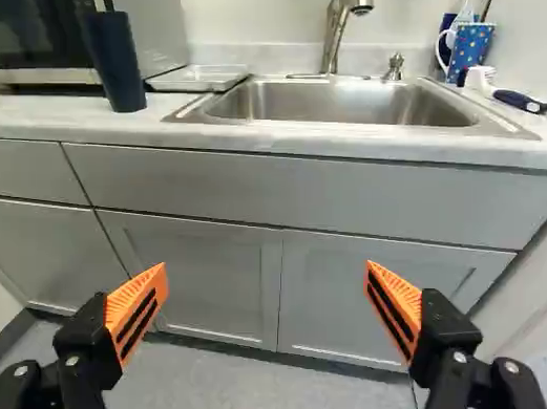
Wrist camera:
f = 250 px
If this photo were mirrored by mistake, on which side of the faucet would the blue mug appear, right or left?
left
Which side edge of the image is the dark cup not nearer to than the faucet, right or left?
right
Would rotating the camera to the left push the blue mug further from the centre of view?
yes
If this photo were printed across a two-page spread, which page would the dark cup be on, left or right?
left
